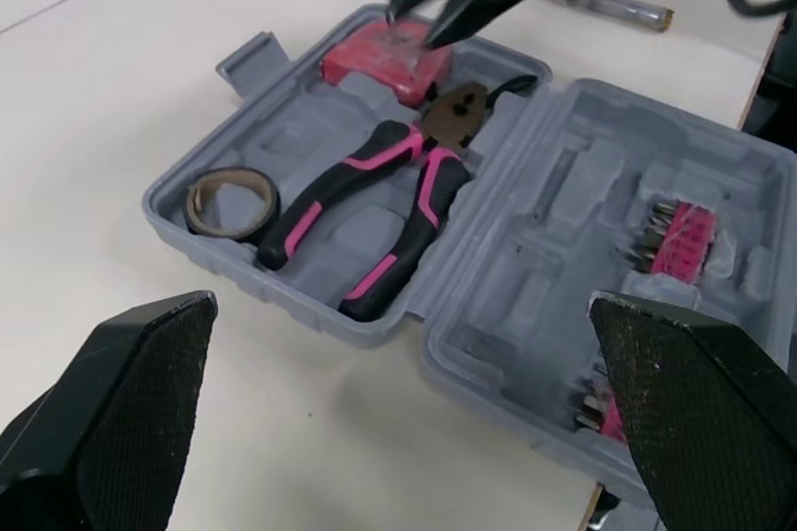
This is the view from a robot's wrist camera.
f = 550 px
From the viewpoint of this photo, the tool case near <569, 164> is 0.26 m away.
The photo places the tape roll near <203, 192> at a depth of 0.24 m.
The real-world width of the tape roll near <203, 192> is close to 0.04 m.
